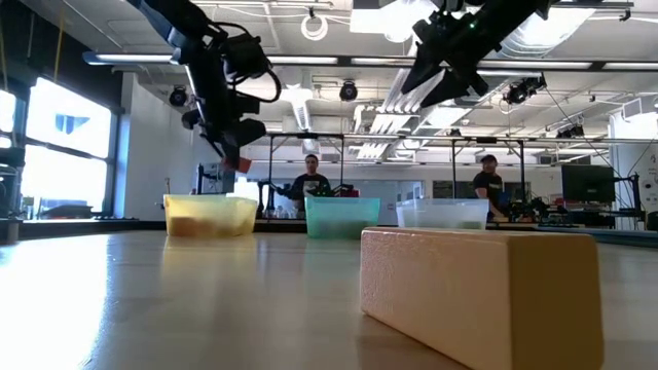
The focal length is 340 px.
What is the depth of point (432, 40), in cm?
45.1
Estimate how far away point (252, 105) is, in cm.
62.1
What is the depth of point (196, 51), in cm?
52.6
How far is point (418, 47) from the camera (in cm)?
50.2
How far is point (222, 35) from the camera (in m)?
0.540
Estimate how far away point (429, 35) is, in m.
0.455
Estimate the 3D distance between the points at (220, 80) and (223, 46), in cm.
6.3
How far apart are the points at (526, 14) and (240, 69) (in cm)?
44.0
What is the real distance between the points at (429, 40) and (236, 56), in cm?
31.0
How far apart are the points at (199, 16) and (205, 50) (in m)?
0.049
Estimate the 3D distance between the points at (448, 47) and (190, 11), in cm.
38.8
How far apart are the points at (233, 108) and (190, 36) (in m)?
0.129
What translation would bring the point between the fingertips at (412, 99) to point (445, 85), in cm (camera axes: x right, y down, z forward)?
5.5, -2.2, -0.4
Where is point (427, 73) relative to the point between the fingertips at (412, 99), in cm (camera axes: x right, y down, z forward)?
0.4, -2.0, -7.0
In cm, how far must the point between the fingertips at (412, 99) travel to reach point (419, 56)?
7.6
